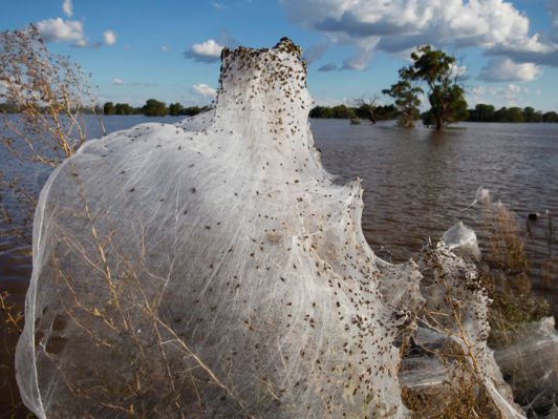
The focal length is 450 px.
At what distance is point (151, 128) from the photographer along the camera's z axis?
3438 mm

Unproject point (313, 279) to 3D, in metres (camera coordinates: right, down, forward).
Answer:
(0.23, 0.47, 2.99)

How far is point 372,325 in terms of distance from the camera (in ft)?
10.2

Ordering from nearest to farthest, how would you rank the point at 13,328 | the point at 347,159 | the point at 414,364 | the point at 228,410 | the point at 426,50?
the point at 228,410
the point at 414,364
the point at 13,328
the point at 347,159
the point at 426,50

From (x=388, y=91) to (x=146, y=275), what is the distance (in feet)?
213

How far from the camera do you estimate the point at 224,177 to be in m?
3.19

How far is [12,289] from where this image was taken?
6068mm

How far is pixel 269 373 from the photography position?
2752 millimetres

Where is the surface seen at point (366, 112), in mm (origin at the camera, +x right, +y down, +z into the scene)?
(15229, -16790, 78423)

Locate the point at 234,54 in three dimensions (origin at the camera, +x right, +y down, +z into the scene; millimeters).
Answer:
(-373, -1296, 3755)

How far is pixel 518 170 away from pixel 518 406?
16978 mm

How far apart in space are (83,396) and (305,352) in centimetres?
143

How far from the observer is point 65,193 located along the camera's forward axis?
9.53ft

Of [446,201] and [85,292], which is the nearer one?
[85,292]

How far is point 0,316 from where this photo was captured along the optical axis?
542 cm

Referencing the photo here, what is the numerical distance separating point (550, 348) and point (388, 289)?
5.30ft

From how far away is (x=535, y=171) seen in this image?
18.1 m

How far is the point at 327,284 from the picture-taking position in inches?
121

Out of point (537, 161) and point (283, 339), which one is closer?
point (283, 339)

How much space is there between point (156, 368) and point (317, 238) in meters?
1.43

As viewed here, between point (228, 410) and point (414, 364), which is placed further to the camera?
point (414, 364)

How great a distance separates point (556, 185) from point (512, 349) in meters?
12.8

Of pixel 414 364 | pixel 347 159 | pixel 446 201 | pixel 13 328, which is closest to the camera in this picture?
pixel 414 364
